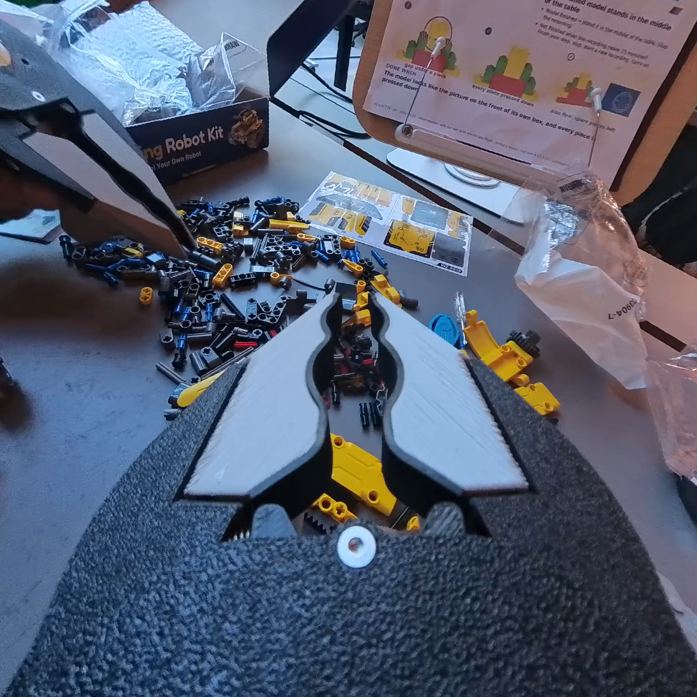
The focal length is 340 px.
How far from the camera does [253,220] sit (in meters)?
0.333

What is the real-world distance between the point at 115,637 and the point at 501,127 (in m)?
0.450

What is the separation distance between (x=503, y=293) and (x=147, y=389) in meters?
0.314

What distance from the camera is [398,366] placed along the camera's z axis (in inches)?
3.81

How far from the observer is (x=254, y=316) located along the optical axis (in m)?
0.257

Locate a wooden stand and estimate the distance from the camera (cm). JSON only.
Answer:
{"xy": [668, 124], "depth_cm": 31.9}

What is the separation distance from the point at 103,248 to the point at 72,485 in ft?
0.615

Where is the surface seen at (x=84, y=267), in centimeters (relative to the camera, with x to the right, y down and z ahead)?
(-20.3, -6.4, 26.5)

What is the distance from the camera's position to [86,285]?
0.258m

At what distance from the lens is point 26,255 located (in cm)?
26.7

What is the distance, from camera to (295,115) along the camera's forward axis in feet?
1.762

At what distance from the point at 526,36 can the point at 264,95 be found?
0.293 meters

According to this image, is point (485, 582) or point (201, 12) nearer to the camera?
point (485, 582)

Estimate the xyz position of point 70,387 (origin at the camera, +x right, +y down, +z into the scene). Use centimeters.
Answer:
(-16.6, 2.3, 21.1)

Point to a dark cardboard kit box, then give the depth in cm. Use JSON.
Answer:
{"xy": [201, 138], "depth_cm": 34.7}

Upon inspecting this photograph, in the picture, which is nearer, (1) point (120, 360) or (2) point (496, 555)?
(2) point (496, 555)

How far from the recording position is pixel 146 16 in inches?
16.74

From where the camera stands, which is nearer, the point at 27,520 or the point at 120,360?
the point at 27,520

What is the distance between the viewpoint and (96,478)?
18.5 centimetres
